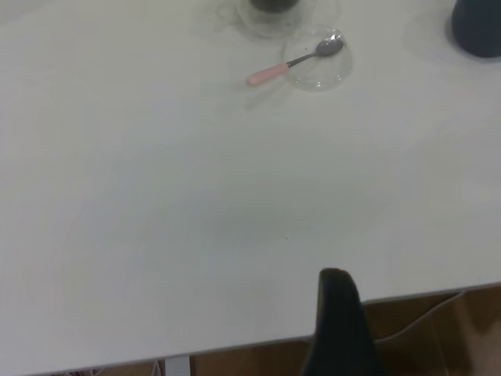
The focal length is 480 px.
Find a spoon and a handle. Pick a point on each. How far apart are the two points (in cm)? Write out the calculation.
Spoon: at (331, 45), depth: about 59.6 cm
Handle: at (270, 74), depth: about 58.1 cm
Offset across the image: about 8.5 cm
Depth offset = 59.6 - 58.1 = 1.5 cm
Straight-line distance = sqrt(offset across the image^2 + depth offset^2) = sqrt(8.5^2 + 1.5^2) = 8.6 cm
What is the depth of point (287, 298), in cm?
46.8
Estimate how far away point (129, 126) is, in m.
0.559
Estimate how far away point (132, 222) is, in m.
0.508
